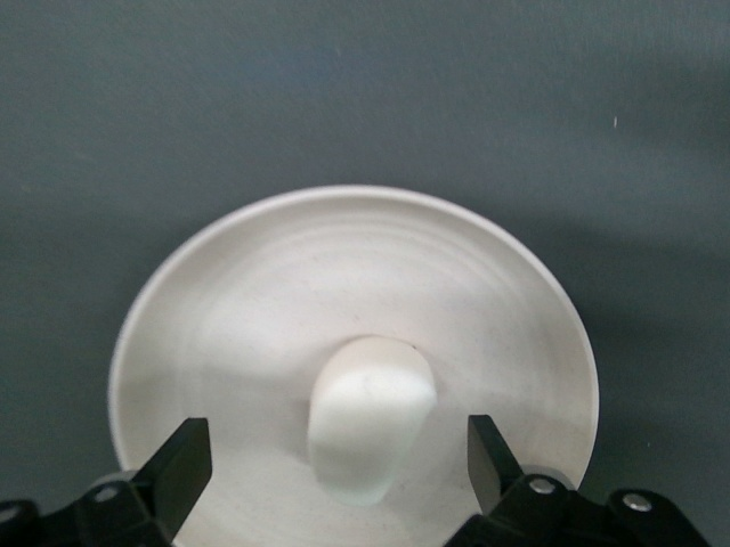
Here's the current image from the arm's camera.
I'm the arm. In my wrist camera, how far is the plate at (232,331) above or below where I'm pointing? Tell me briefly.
4 cm up.
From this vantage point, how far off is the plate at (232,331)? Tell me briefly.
Close to 19 cm.
